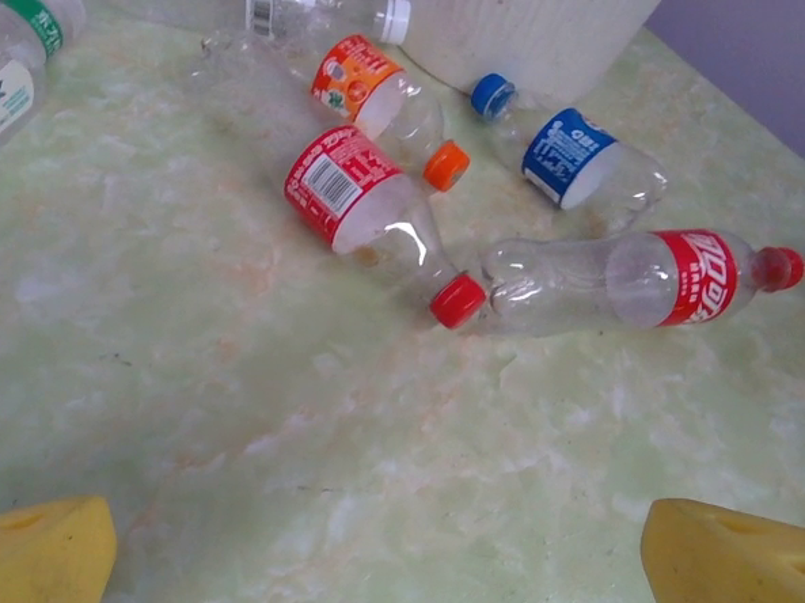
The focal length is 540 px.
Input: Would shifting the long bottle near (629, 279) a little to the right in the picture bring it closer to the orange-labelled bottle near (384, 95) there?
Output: no
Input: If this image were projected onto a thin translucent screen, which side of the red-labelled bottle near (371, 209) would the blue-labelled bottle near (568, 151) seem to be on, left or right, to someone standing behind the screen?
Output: left
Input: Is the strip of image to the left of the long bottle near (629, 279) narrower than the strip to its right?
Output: no
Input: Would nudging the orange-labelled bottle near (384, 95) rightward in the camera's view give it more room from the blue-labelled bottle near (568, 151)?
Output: no
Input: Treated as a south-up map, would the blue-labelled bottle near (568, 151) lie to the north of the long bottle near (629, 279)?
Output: no
